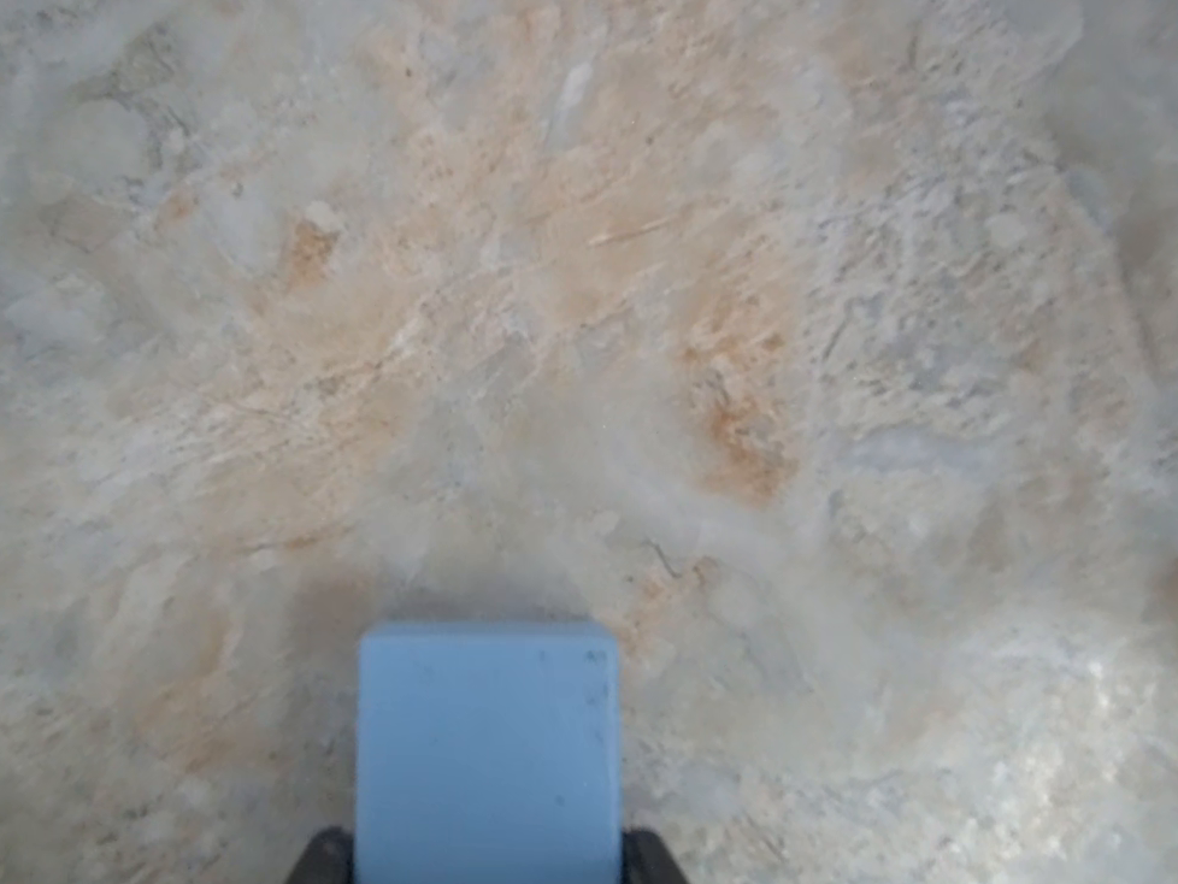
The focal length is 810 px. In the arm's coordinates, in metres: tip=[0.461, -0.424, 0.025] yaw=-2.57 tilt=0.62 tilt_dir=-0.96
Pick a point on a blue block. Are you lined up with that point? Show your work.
Blue block: at (486, 818)
Going straight down, the gripper lands at: (490, 861)
Gap right in the image ≈ 0.000 m
Gap up in the image ≈ 0.007 m
Image right, in the arm's axes = (cos(yaw), sin(yaw)) = (cos(-2.57), sin(-2.57)) = (-0.841, -0.541)
Image up, in the arm's axes = (-sin(yaw), cos(yaw)) = (0.541, -0.841)
Move = gap right * image right + gap up * image up = 0.000 * (-0.841, -0.541) + 0.007 * (0.541, -0.841) = (0.004, -0.006) m
Goal = tip + move = (0.461, -0.424) + (0.004, -0.006) = (0.465, -0.430) m
Length of the move = sqrt(0.004^2 + (-0.006)^2) = 0.007 m
Lined up (within 0.02 m)? 0.007 < 0.02, so yes
